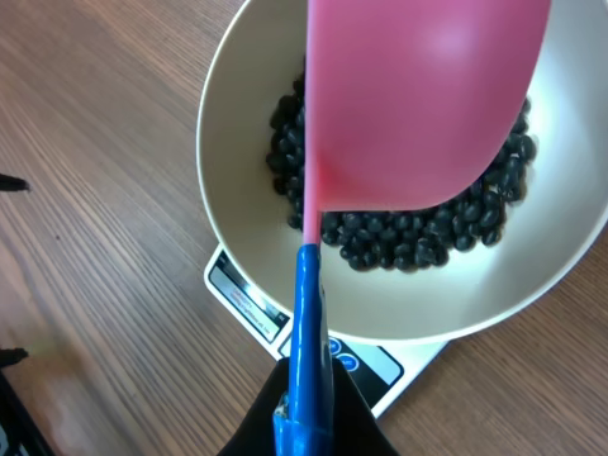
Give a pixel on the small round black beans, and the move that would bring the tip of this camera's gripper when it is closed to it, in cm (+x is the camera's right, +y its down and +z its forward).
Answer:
(419,234), offset (5.6, -3.1, 10.9)

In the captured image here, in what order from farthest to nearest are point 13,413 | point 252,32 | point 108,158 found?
point 13,413, point 108,158, point 252,32

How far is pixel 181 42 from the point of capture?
12.87 inches

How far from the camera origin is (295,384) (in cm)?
6.2

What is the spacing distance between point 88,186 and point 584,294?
386 mm

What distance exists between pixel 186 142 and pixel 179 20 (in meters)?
0.099

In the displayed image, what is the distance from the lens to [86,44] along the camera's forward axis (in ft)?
1.224

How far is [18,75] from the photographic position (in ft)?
1.368

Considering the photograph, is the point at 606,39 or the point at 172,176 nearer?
the point at 606,39

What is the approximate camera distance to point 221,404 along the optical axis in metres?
0.312

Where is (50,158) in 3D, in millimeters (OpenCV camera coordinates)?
(-243, -66, 395)

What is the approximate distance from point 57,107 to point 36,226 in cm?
11.7

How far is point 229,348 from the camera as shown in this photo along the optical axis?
30.9 cm

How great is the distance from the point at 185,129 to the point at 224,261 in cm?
11.4

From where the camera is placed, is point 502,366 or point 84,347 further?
point 84,347

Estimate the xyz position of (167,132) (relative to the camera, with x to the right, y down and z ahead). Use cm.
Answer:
(-11.0, -7.7, 33.3)

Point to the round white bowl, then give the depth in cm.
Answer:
(582,241), 12.8 cm

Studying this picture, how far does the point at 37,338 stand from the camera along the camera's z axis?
15.95 inches

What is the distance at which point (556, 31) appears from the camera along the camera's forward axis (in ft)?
0.494

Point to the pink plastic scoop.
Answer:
[419, 103]
